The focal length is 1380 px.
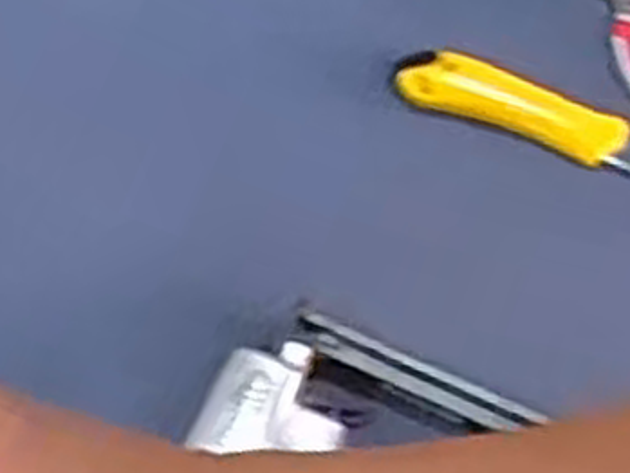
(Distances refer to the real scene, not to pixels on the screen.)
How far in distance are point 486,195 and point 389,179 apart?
0.056m

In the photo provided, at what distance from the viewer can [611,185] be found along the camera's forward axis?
2.583ft

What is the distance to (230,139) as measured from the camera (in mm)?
797

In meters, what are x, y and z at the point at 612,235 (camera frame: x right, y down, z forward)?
(0.170, -0.001, 0.780)

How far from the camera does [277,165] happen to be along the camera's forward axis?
791mm

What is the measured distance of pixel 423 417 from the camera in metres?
0.720

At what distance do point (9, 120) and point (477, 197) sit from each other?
10.69 inches

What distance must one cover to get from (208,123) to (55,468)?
0.488 m

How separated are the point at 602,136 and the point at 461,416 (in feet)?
0.627

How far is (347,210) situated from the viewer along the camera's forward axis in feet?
2.559

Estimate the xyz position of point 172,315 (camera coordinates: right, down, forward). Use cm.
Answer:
(-8.2, 4.5, 79.7)

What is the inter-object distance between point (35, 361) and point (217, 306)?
0.111 metres

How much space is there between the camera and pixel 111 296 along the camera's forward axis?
0.798m

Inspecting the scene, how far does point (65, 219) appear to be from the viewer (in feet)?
2.607

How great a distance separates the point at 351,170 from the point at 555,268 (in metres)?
0.129

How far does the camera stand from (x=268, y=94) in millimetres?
802

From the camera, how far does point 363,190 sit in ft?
2.581

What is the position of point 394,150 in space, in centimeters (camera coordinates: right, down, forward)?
(4.6, -4.9, 79.0)
